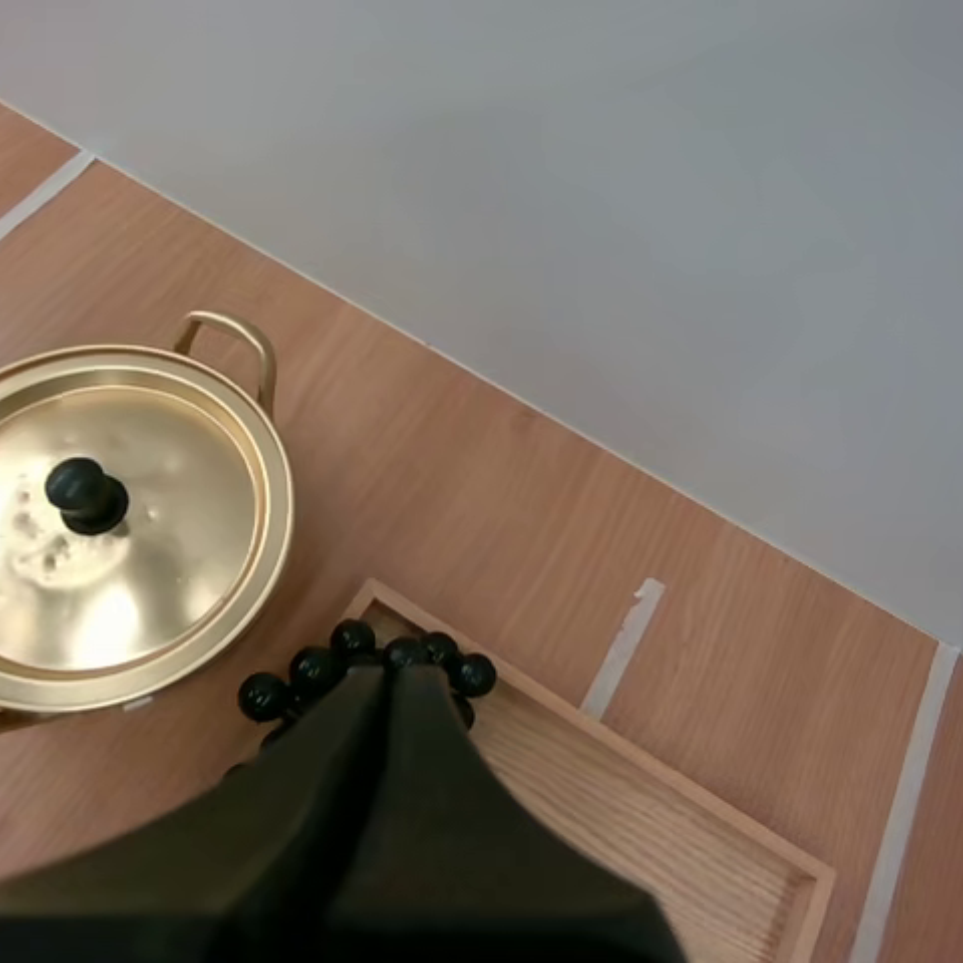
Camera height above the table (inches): 15.6
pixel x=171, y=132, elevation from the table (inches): 2.4
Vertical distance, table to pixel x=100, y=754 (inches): 0.0
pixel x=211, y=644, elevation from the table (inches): 2.8
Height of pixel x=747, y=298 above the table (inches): 6.1
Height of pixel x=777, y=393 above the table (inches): 4.4
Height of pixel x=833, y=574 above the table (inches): 0.0
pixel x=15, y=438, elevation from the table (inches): 2.7
